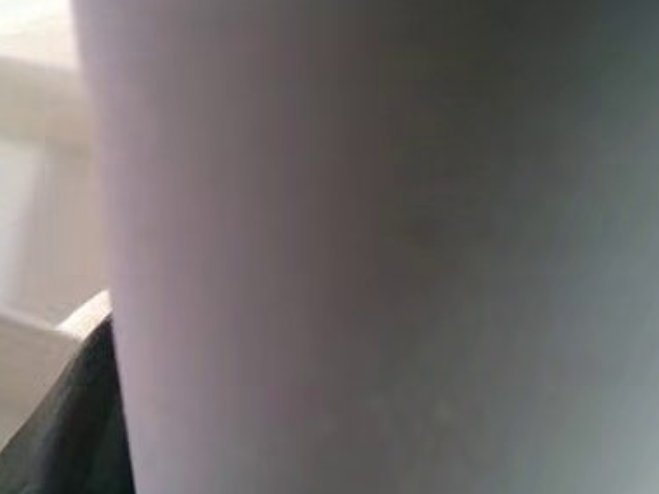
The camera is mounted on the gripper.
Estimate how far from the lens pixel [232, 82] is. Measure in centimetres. 4.8 centimetres.
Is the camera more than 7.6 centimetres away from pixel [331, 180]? No.
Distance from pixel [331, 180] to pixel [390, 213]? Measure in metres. 0.005 metres.
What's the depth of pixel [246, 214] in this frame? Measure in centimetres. 5.2 centimetres.
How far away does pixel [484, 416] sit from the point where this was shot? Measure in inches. 2.2 inches.
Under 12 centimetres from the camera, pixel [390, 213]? Yes.
